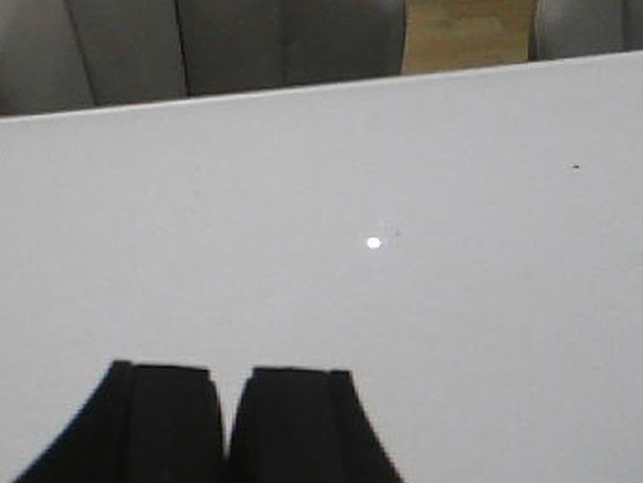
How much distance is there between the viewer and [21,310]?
63.3 cm

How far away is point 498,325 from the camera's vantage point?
605 millimetres

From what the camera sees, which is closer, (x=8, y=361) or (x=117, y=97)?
(x=8, y=361)

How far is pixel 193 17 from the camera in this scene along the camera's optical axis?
3.603 ft

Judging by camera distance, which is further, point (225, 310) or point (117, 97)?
point (117, 97)

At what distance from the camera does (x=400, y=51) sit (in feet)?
3.47

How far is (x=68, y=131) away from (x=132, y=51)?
0.27 m

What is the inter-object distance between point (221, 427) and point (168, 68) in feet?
3.42

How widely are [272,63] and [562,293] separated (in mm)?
579

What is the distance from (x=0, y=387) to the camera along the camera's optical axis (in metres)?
0.57

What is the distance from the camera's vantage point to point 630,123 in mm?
803

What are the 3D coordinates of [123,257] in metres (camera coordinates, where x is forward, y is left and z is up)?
(0.680, 0.148, -0.012)

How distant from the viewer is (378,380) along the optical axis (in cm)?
56.9

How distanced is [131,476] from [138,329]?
21.00 inches

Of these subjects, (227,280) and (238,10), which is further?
(238,10)

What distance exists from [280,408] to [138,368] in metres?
0.02

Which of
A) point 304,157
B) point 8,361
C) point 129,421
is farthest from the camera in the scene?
point 304,157

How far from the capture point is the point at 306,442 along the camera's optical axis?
9.9cm

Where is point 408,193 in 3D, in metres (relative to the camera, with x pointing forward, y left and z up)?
(0.734, -0.067, 0.038)

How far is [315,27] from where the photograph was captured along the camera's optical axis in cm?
107.1

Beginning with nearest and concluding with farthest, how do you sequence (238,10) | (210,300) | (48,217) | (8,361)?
(8,361), (210,300), (48,217), (238,10)

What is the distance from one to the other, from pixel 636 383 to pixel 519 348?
6.8cm

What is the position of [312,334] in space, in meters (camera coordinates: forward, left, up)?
(0.604, 0.006, -0.061)
